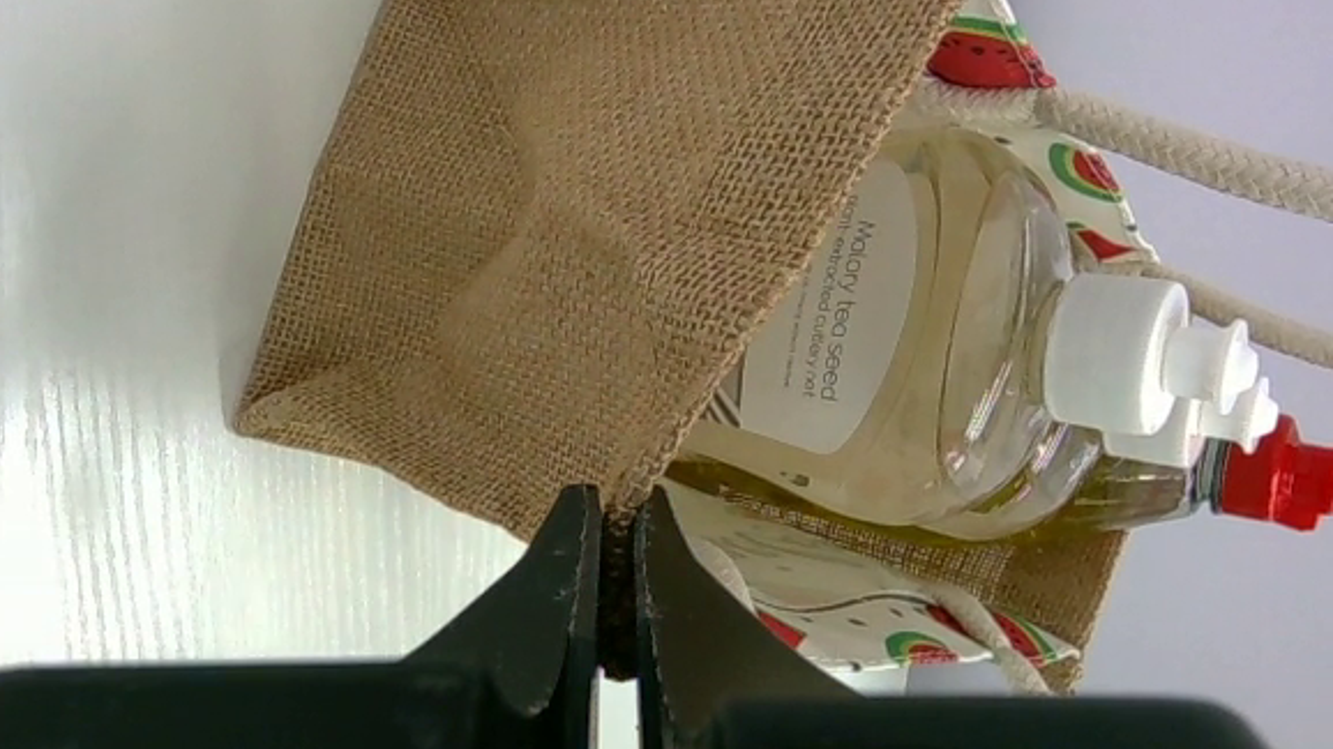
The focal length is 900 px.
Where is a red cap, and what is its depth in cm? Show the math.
Location: (1278, 482)
Edges: (1271, 520), (1294, 421)
Apparent span = √((1294 − 1271)² + (520 − 421)²) = 102 px
True span ≈ 2.8 cm
Depth = focal length × true span ÷ apparent span = 900 × 2.8 ÷ 102 = 24.7 cm
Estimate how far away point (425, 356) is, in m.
0.20
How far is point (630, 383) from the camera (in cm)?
14.7
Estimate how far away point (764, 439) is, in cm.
22.6
